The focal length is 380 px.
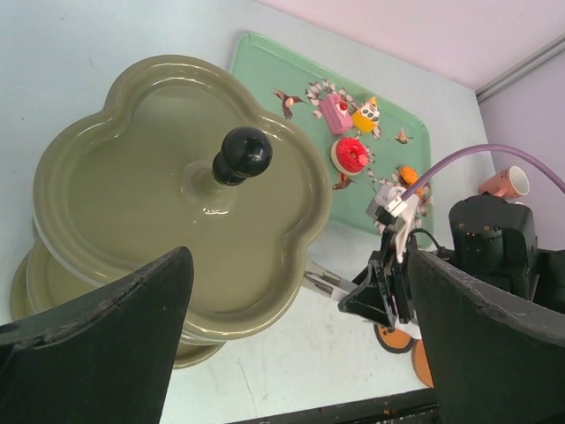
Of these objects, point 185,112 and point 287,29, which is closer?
point 185,112

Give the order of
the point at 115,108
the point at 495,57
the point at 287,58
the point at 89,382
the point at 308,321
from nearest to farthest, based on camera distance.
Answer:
the point at 89,382 < the point at 115,108 < the point at 308,321 < the point at 287,58 < the point at 495,57

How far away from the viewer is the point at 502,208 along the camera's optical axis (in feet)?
1.113

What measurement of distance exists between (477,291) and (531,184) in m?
0.964

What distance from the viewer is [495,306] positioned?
86 millimetres

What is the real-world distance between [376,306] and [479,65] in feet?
2.540

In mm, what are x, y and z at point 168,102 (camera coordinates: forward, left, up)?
(275, 81, 78)

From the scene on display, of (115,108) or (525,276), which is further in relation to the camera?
(525,276)

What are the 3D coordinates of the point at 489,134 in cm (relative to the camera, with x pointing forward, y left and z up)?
(100.2, -56.5, 21.1)

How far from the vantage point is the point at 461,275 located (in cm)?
11.2

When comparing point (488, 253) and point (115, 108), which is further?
point (488, 253)

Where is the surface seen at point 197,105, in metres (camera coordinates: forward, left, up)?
(0.285, 0.063, 0.079)

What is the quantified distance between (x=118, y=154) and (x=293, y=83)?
49.9cm

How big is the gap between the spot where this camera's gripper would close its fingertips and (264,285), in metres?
0.124

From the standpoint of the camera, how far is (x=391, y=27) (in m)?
0.794

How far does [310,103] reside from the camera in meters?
0.694

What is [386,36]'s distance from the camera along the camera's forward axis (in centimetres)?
81.8

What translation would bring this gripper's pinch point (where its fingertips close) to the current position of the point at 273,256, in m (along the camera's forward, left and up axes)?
(0.130, 0.012, -0.015)

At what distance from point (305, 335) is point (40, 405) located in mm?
513

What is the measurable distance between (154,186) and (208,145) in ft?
0.171

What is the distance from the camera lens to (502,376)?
7.9 cm

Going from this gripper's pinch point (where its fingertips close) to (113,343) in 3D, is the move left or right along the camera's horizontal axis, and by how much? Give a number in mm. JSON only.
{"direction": "left", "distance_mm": 44}

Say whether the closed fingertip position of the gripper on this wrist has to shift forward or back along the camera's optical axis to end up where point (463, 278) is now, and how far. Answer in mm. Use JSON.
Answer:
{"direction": "back", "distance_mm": 41}

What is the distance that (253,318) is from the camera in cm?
25.1

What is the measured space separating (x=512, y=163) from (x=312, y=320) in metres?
0.708

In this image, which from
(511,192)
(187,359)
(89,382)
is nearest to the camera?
(89,382)

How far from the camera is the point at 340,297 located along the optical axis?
49.3 centimetres
